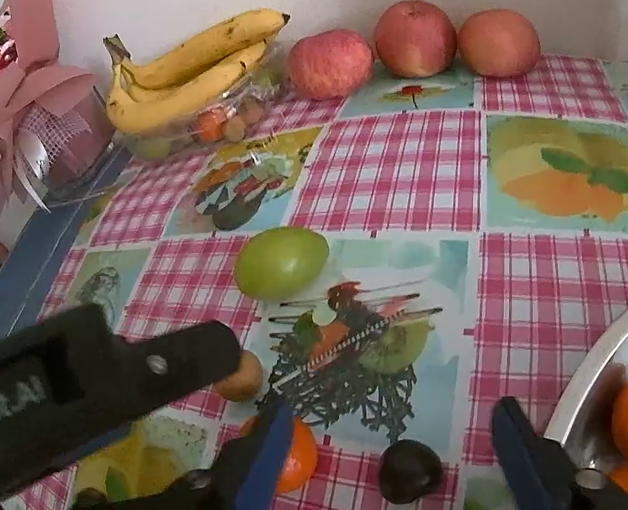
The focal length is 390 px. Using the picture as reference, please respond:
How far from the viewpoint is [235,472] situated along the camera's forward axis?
76 millimetres

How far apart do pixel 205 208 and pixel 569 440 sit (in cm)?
29.1

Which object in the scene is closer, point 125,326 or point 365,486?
point 365,486

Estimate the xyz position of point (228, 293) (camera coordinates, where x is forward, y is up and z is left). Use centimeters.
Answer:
(24.7, -2.4, 5.5)

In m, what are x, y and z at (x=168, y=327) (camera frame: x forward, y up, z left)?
(0.250, -0.046, 0.101)

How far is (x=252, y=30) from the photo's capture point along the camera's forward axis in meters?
0.331

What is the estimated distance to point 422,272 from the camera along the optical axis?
7.96 inches

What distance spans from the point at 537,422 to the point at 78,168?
1.991 feet

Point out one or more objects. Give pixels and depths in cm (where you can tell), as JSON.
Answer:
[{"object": "pink bouquet", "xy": [11, 78]}, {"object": "dark plum", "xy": [410, 471], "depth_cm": 12.6}]

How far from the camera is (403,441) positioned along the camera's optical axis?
137mm

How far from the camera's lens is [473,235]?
0.204 metres

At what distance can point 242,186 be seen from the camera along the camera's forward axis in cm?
30.8

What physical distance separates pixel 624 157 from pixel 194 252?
317 mm

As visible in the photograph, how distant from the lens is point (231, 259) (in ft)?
0.873

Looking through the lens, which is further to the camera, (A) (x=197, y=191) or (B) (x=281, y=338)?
(A) (x=197, y=191)

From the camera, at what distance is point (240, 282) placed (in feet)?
0.695

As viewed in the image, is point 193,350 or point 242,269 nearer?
point 193,350

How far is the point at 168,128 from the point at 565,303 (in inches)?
14.73
